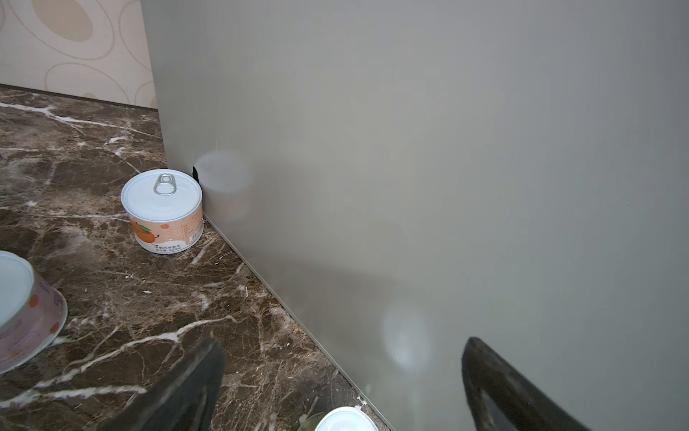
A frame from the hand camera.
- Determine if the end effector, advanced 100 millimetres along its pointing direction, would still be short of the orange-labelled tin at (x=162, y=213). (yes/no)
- yes
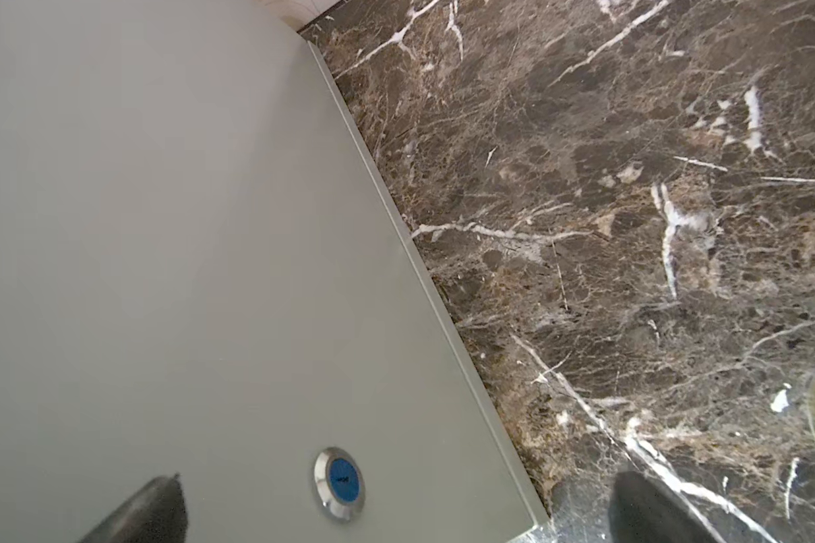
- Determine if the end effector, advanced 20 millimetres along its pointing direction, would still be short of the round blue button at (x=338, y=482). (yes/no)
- yes
